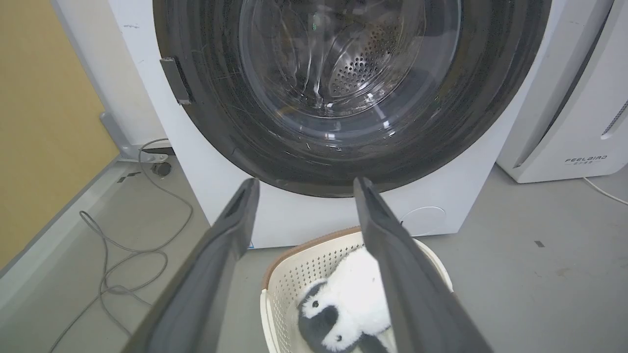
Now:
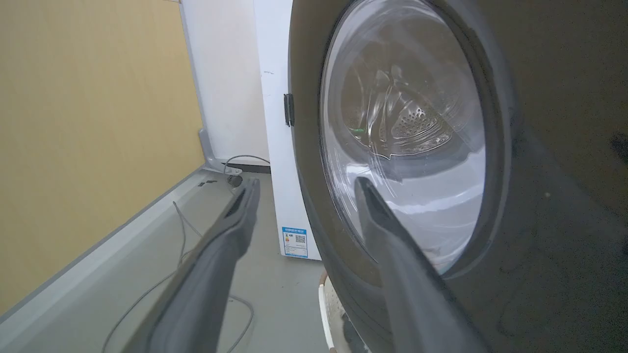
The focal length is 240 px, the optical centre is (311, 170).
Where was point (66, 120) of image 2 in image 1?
out of view
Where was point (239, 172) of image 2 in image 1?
[165, 158]
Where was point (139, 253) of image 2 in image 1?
[53, 279]
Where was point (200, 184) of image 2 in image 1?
[120, 180]
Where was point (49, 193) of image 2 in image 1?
out of view
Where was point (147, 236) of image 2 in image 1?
[61, 256]
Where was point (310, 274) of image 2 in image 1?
[257, 266]
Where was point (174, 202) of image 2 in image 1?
[85, 210]
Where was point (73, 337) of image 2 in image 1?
out of view
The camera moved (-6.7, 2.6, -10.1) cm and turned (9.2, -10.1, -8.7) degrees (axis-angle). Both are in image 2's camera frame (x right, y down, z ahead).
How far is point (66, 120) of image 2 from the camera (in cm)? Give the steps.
In image 1: out of view, so can't triangulate
Estimated depth ≈ 61.6 cm
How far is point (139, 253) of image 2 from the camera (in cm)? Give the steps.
In image 1: (53, 279)
Lens distortion: too large to triangulate
Estimated depth ≈ 80.0 cm
